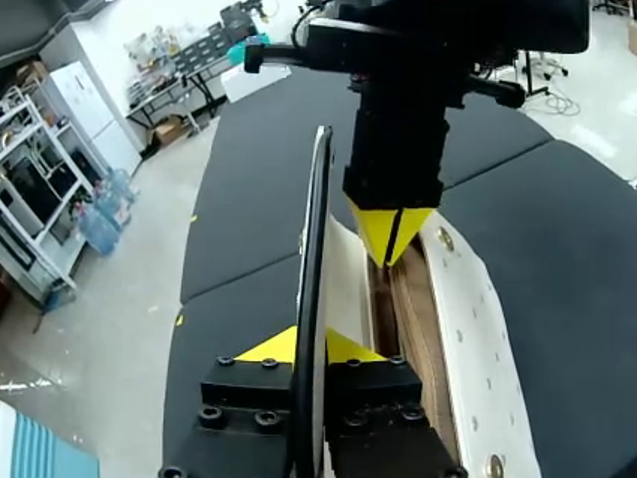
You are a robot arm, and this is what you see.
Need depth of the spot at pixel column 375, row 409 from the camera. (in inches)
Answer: 2.9 in or so.
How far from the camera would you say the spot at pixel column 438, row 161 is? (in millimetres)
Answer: About 153 mm from the camera.
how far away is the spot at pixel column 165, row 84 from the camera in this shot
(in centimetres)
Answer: The camera is 401.4 cm from the spot at pixel column 165, row 84.
